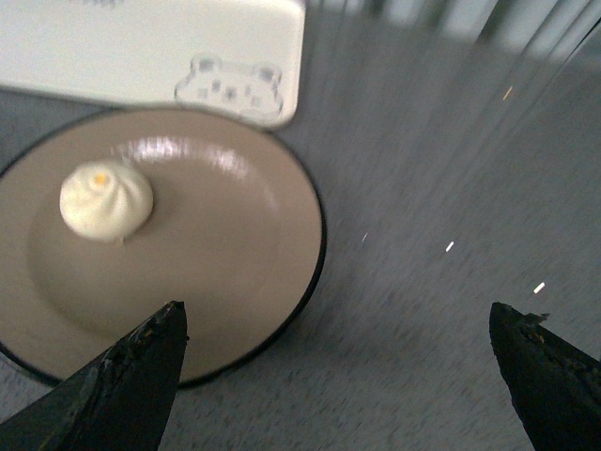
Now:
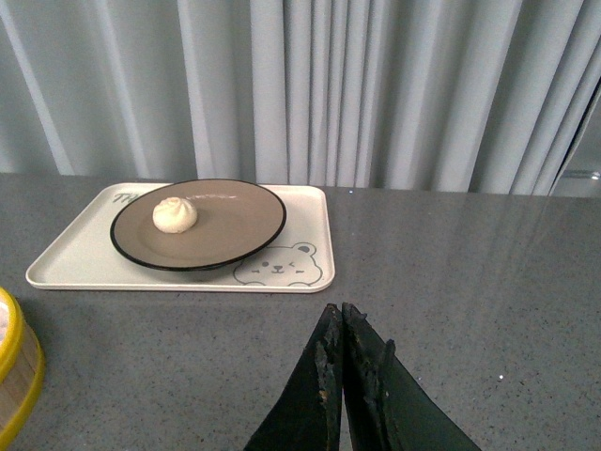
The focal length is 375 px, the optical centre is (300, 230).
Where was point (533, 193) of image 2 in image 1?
[554, 51]
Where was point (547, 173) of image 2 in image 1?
[579, 28]
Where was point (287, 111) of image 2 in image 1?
out of view
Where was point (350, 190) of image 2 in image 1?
[338, 13]
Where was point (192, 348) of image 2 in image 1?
hidden
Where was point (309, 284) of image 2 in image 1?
[265, 113]
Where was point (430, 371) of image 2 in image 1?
[378, 228]
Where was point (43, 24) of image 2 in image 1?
out of view
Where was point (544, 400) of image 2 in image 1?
[486, 273]
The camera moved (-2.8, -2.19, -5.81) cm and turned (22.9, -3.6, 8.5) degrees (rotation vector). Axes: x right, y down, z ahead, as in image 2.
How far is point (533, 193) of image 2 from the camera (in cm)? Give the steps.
Match in image 1: (554, 51)
Lens distortion: small
With the camera's turn undone = (554, 51) rotated by (-22.9, 3.6, -8.5) degrees = (541, 176)
Shift in y = 176 - 193 = -17 px
Pixels from centre = 176 - 230 = -54 px
Depth = (focal length * move down - pixels from centre * move ahead) / shift = (375 * (-2.19) - (-54) * (-5.81)) / (-17) = (-821.25 - 313.74) / (-17) = -1134.99 / (-17) = 66.8 cm
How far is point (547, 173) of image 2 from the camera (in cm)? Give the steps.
Match in image 1: (579, 28)
Lens distortion: small
With the camera's turn undone = (579, 28) rotated by (-22.9, 3.6, -8.5) degrees = (555, 154)
Shift in y = 154 - 173 = -19 px
Pixels from centre = 154 - 230 = -76 px
Depth = (focal length * move down - pixels from centre * move ahead) / shift = (375 * (-2.19) - (-76) * (-5.81)) / (-19) = (-821.25 - 441.56) / (-19) = -1262.81 / (-19) = 66.5 cm
